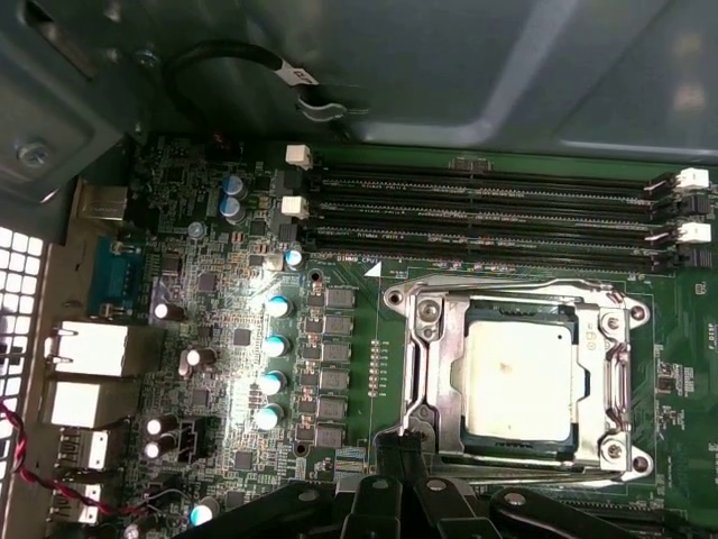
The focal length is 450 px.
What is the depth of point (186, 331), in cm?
17.5
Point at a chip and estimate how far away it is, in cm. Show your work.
Location: (340, 298)
Opposite edges: (325, 298), (353, 298)
Size in pixels = 353 - 325 = 28 px
Physical size ≈ 1.1 cm
Distance from the camera = focal length × physical size / size in pixels = 450 × 1.1 / 28 = 17.7 cm
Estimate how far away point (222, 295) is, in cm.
17.7
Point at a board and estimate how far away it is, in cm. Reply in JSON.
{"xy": [177, 174], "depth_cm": 18.5}
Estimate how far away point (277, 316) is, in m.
0.168
